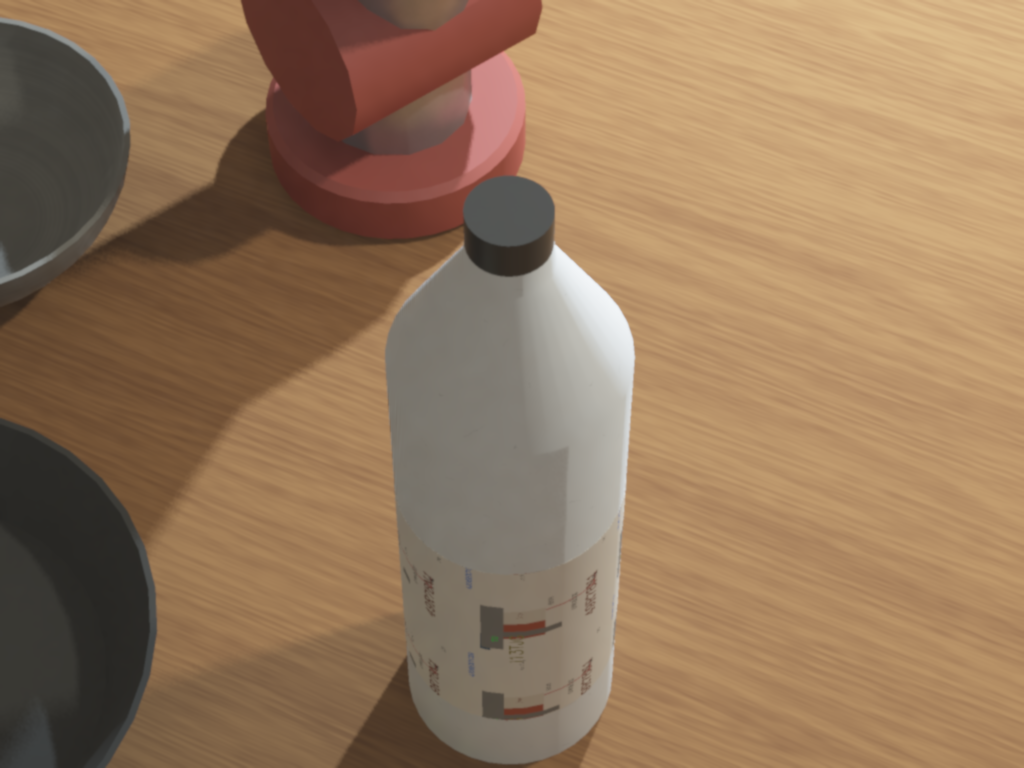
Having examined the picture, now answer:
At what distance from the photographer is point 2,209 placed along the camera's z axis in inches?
45.69

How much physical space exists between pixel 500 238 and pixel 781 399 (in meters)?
0.372

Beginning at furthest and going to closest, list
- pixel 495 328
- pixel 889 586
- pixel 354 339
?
1. pixel 354 339
2. pixel 889 586
3. pixel 495 328

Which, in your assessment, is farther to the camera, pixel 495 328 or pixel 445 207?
pixel 445 207

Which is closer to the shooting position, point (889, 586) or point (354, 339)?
point (889, 586)

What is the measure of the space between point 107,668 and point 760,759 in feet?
0.927

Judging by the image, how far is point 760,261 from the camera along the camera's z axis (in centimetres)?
114.6

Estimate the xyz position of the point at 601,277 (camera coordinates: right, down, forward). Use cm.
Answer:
(4.4, -5.2, 114.0)

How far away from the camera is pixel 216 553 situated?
1049 mm

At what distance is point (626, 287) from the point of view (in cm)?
113.7

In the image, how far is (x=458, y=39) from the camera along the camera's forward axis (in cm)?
107.9

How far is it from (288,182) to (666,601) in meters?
0.292

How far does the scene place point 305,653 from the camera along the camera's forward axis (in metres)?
1.019

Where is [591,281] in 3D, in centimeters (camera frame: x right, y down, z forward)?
(2.8, -3.6, 81.6)

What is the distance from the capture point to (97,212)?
3.569 ft

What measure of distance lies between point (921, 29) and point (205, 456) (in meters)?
0.450

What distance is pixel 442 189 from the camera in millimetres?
1130
